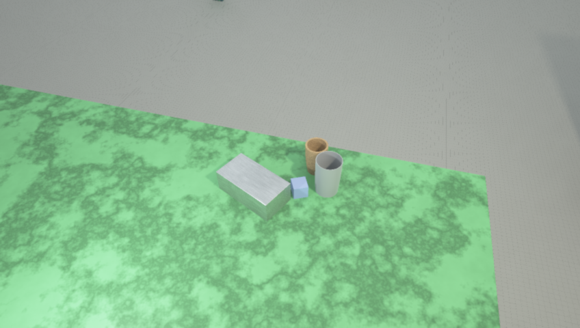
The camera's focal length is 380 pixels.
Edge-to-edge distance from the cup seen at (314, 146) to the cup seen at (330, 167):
0.01 m
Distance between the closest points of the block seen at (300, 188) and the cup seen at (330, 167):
0.02 m
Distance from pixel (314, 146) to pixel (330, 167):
0.07 m
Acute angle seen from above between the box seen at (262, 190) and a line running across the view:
40 degrees
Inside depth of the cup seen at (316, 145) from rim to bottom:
0.08 m
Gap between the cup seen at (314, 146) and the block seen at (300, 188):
0.04 m
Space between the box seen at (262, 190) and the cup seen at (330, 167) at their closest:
0.07 m
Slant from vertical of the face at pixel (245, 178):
90 degrees
